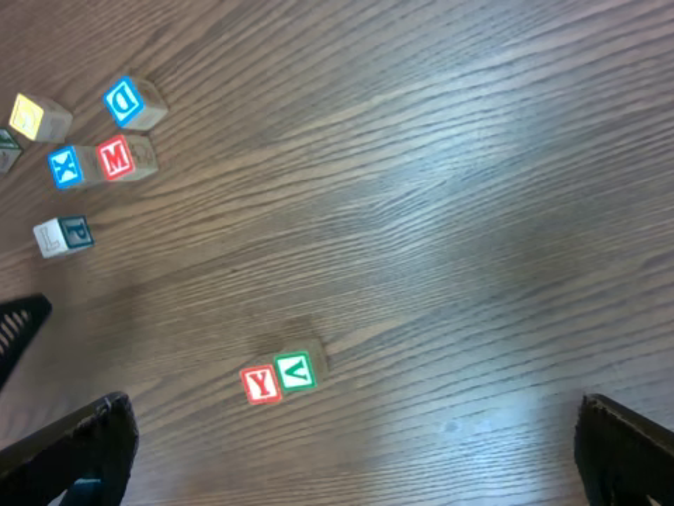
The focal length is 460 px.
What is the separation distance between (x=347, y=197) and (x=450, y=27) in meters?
0.14

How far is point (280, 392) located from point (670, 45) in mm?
356

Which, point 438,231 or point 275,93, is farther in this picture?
point 275,93

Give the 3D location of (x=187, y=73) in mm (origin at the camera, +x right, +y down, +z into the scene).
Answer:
(-121, -146, 373)

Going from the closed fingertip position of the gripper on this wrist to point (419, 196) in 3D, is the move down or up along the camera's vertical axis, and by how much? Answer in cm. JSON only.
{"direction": "up", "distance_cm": 7.6}

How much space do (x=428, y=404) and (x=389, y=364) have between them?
43mm

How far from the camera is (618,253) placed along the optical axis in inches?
11.68

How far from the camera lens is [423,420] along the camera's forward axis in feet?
1.18

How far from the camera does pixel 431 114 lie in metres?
0.32

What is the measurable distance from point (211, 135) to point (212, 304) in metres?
0.14

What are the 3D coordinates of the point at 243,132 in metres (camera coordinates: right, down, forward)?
(-0.074, -0.096, 0.366)

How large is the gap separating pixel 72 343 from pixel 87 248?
10.3 cm

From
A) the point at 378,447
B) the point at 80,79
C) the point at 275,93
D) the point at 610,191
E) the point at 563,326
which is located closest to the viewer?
the point at 610,191

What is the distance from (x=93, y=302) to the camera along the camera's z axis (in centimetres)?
44.3

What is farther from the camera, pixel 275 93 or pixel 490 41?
pixel 275 93

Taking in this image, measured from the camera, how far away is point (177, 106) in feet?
1.25

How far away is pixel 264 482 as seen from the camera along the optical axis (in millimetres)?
418

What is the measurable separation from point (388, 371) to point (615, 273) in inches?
7.05

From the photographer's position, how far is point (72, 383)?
0.47 metres

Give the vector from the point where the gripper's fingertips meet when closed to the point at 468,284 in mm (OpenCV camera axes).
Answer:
(93, -11, 237)

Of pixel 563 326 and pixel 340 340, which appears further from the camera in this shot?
pixel 340 340

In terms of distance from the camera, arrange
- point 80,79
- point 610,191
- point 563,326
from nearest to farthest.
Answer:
1. point 610,191
2. point 563,326
3. point 80,79

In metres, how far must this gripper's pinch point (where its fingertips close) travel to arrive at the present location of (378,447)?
0.31

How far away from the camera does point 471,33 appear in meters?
0.30

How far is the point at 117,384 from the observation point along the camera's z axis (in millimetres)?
452

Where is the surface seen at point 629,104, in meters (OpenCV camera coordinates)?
(0.187, -0.094, 0.281)

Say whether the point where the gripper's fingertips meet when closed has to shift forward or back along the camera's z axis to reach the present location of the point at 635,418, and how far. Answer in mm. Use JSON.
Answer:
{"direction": "back", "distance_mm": 18}
